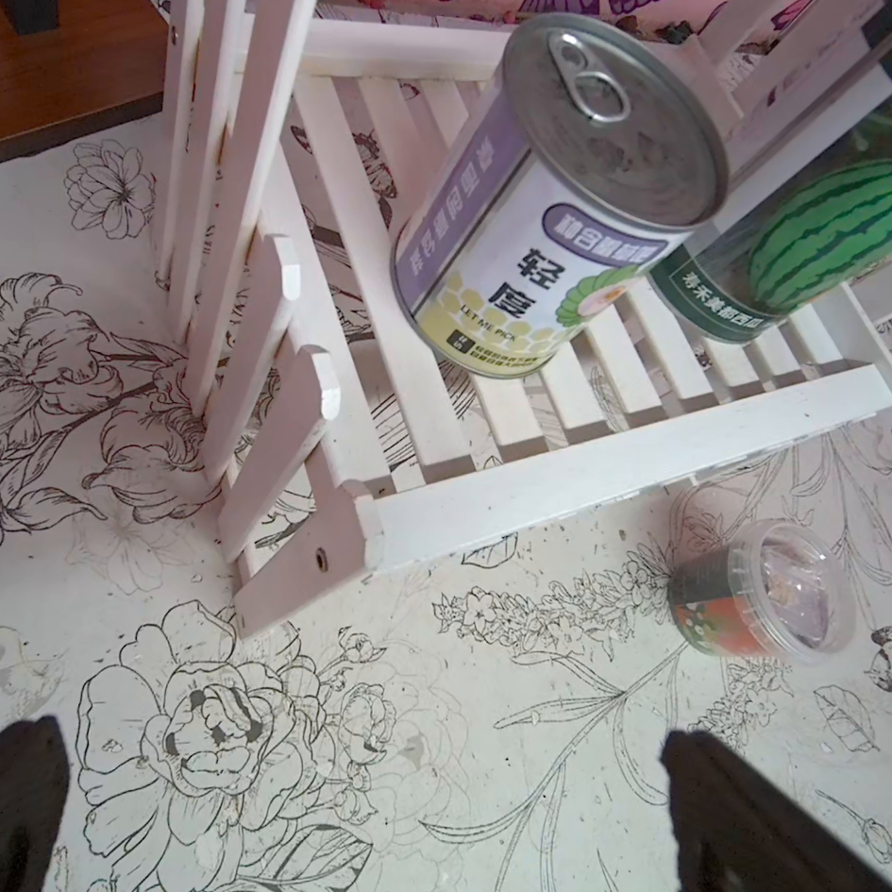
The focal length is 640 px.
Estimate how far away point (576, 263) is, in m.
0.18
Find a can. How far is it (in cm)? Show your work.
Location: (585, 170)
Opposite edges: (469, 122), (626, 288)
Size in the image = sqrt((626 - 469)^2 + (288 - 122)^2) = 228 px
Actual size ≈ 6.4 cm
Depth = focal length * actual size / size in the image = 640 * 6.4 / 228 = 18.0 cm
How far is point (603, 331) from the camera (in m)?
0.26
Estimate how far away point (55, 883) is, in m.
0.24
